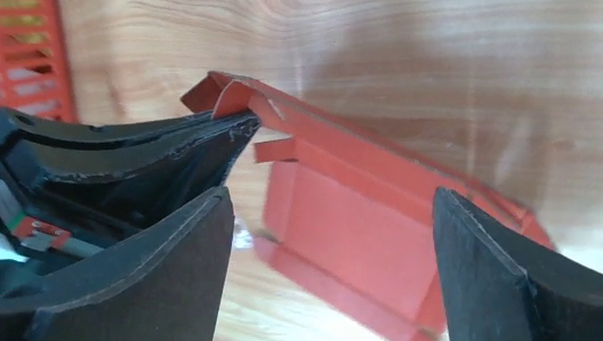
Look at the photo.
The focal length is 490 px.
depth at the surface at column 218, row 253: 13 centimeters
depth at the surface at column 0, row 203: 18 centimeters
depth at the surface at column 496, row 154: 27 centimeters
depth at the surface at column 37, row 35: 44 centimeters
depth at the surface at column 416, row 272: 33 centimeters
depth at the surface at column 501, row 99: 26 centimeters
